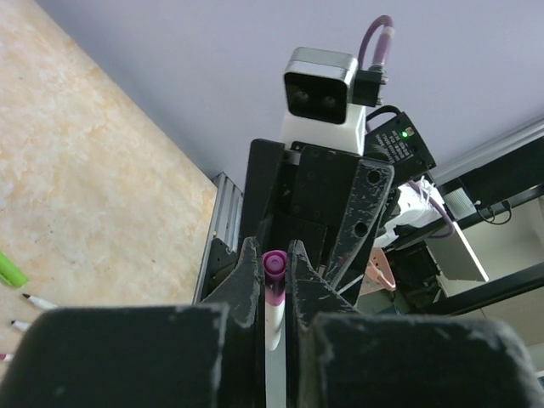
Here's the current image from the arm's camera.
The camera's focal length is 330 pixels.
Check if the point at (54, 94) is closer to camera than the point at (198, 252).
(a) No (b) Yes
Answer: (b) Yes
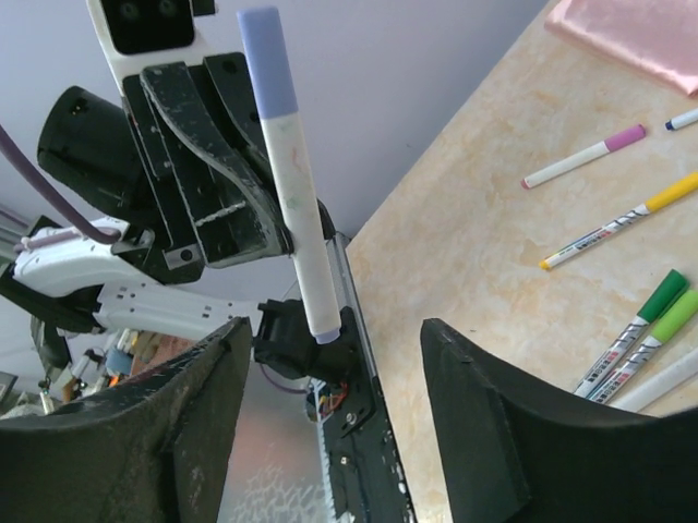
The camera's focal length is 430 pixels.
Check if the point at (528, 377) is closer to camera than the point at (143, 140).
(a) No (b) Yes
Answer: (b) Yes
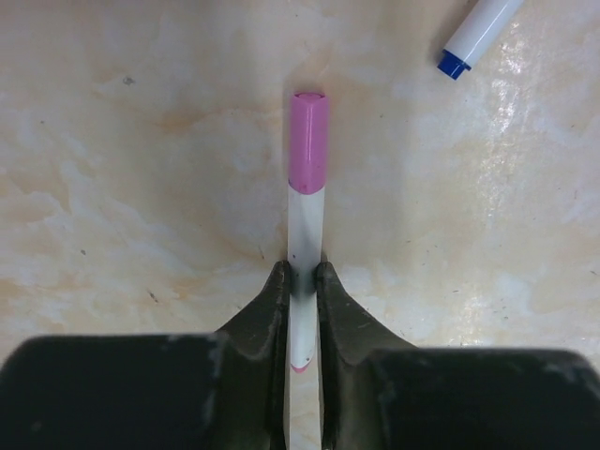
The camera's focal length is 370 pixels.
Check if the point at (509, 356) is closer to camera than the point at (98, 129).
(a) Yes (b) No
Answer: (a) Yes
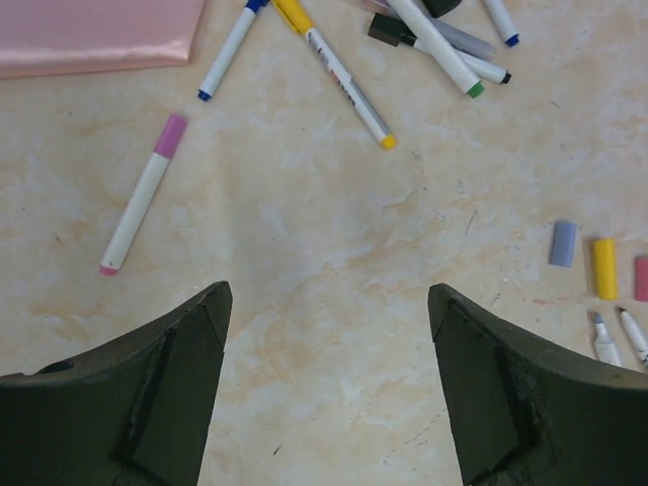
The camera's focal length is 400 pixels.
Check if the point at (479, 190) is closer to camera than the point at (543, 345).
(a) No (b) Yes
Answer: (a) No
